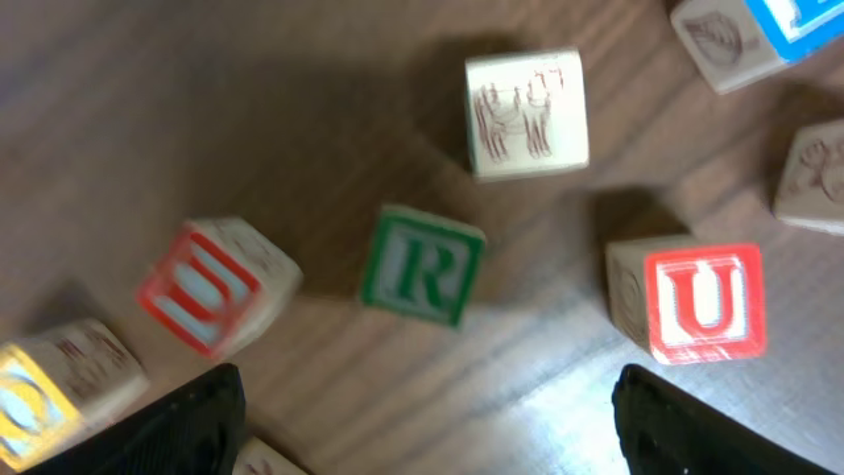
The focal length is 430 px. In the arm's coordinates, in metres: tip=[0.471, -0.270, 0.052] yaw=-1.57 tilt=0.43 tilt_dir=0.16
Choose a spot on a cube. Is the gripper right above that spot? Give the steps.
Cube: at (218, 289)
Spot straight below the gripper: (433, 329)
Gap right in the picture: about -0.061 m
Gap up in the picture: about 0.017 m
Picture right, in the arm's axes = (cos(yaw), sin(yaw)) = (cos(-1.57), sin(-1.57)) = (0.001, -1.000)
Picture up, in the arm's axes = (-sin(yaw), cos(yaw)) = (1.000, 0.001)
Move = gap right * picture right + gap up * picture up = -0.061 * (0.001, -1.000) + 0.017 * (1.000, 0.001) = (0.017, 0.061) m
New position = tip + move = (0.471, -0.270) + (0.017, 0.061) = (0.488, -0.209) m
Distance to move = sqrt(0.017^2 + 0.061^2) = 0.063 m
Lined up (within 0.02 m)? 0.063 >= 0.02, so no
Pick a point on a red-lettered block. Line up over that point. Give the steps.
Red-lettered block: at (687, 284)
Spot straight below the gripper: (433, 329)
Gap right in the picture: about 0.069 m
Gap up in the picture: about 0.022 m
Picture right, in the arm's axes = (cos(yaw), sin(yaw)) = (cos(-1.57), sin(-1.57)) = (0.001, -1.000)
Picture up, in the arm's axes = (-sin(yaw), cos(yaw)) = (1.000, 0.001)
Move = gap right * picture right + gap up * picture up = 0.069 * (0.001, -1.000) + 0.022 * (1.000, 0.001) = (0.022, -0.069) m
New position = tip + move = (0.471, -0.270) + (0.022, -0.069) = (0.493, -0.339) m
Distance to move = sqrt(0.022^2 + (-0.069)^2) = 0.072 m
Lined up to begin with (within 0.02 m)? 0.072 >= 0.02, so no
